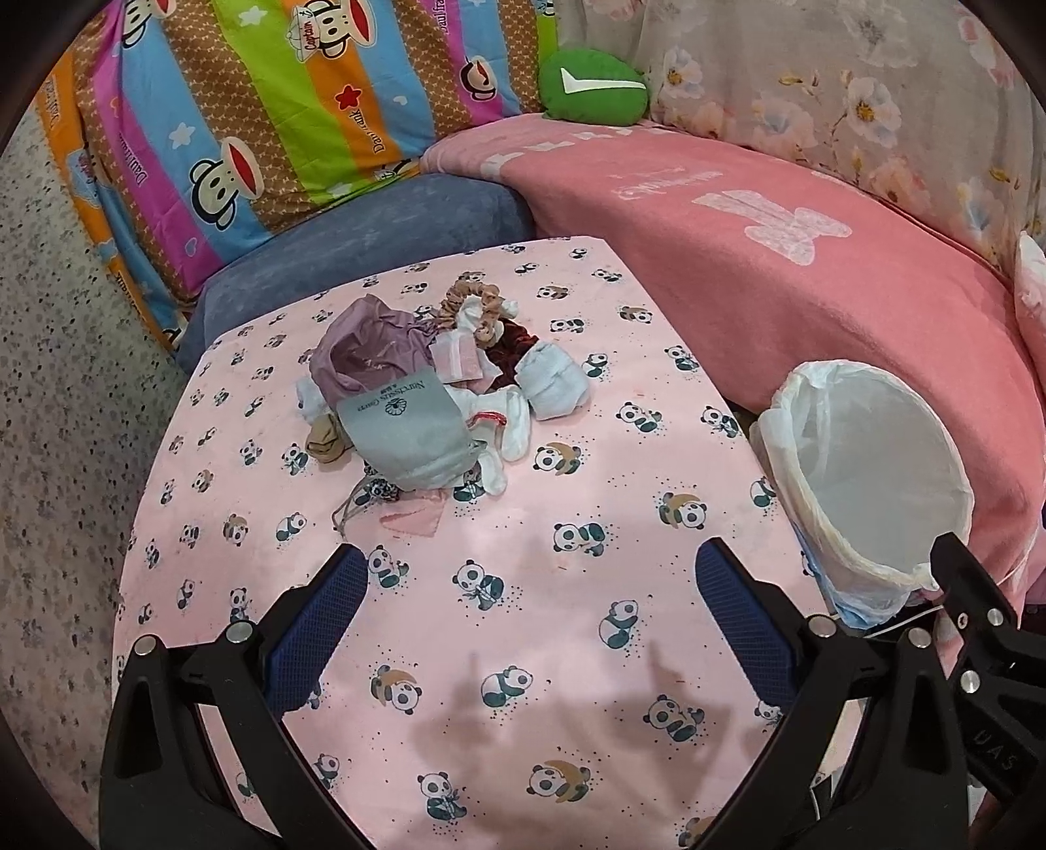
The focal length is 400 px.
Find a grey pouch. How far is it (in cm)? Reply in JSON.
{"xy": [408, 429], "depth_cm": 25.1}
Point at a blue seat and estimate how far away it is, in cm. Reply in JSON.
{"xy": [426, 216], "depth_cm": 70.3}
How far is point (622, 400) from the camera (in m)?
0.330
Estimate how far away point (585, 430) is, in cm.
31.4
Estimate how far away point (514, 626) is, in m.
0.227
